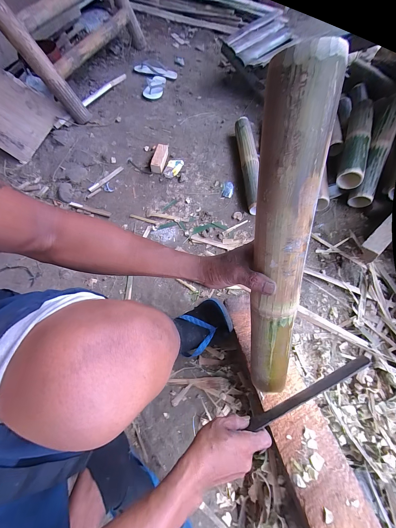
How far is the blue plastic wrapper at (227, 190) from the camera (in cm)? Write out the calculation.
Endpoints: (227, 181), (227, 198)
True size ≈ 6.9 cm
Size in the image = 198 − 181 = 17 px
Focal length ≈ 210 px
Distance = focal length × true size / size in the image = 210 × 6.9 / 17 = 85.2 cm
